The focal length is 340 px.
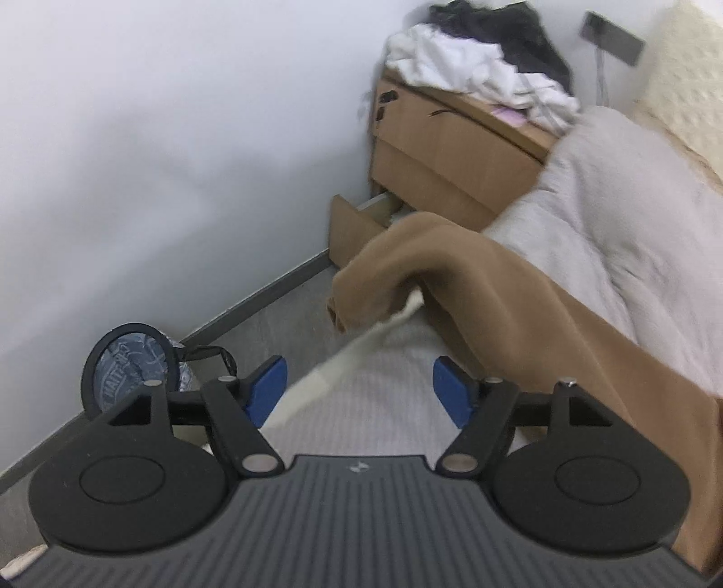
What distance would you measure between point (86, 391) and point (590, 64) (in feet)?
4.376

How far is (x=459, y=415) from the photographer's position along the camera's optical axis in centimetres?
11.2

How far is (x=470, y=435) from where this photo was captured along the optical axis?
0.233ft

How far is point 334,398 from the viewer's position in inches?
9.14

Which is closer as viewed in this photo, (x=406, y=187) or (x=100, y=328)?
(x=100, y=328)

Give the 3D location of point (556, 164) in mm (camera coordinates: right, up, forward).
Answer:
(272, 180, 406)

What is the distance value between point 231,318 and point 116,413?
836mm

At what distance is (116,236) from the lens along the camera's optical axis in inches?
18.33

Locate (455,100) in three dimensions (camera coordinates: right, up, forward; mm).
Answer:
(165, 345, 534)

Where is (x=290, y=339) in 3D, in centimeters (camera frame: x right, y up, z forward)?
(-19.7, -12.7, 89.5)

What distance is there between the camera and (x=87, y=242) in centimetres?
42.4

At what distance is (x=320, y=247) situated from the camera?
36.96 inches

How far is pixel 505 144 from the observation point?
0.518 m

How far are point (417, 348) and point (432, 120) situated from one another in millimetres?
501

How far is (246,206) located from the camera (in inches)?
25.75

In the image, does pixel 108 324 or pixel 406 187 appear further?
pixel 406 187

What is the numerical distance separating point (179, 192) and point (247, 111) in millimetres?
181

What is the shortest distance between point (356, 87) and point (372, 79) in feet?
0.142

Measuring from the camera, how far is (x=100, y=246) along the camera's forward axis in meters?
0.451

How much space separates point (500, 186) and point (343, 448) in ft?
1.760

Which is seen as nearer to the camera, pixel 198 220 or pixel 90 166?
pixel 90 166

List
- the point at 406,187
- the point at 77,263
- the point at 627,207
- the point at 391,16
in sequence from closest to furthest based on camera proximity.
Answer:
the point at 627,207
the point at 77,263
the point at 391,16
the point at 406,187

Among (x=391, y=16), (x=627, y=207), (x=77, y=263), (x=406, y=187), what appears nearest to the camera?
(x=627, y=207)
